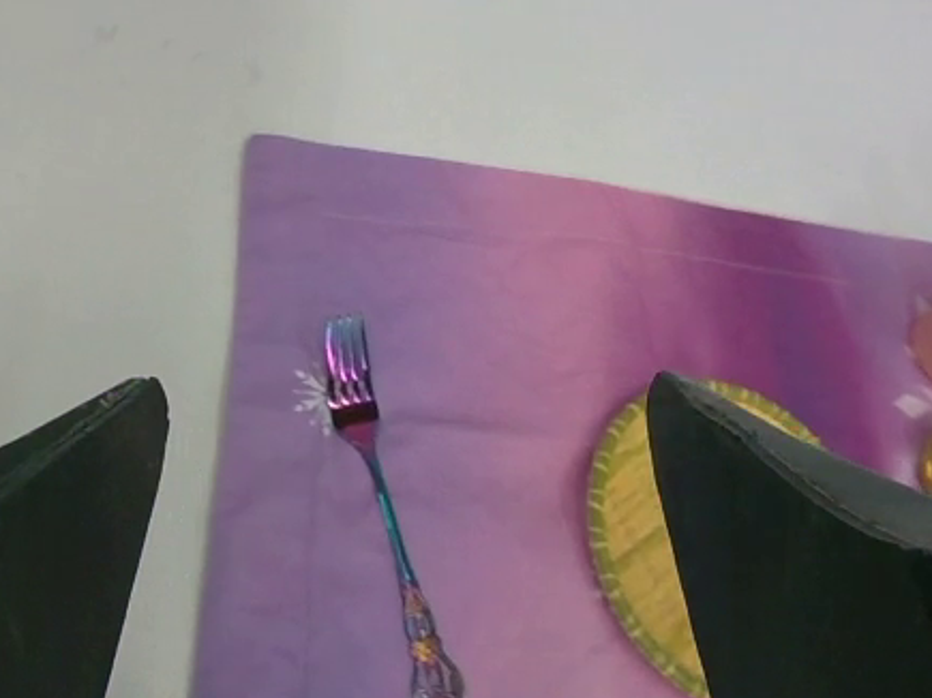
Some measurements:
Tell me how far the end effector's fingertips are from the round yellow woven coaster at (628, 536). Report lengths in centimeters. 33.2 cm
Left or right: where is the fork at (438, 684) relative to the jaws? right
Determine if the purple placemat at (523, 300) is positioned left of the end effector. Write 1 for yes and 0 for no. 0
Quick check: fingertips to the fork, along the approach axis, how far (centimeters)? 2.9 cm
Suppose you drive the end effector forward by 16 cm. Would you still come up short of the purple placemat? Write 1 for yes and 0 for no. 1
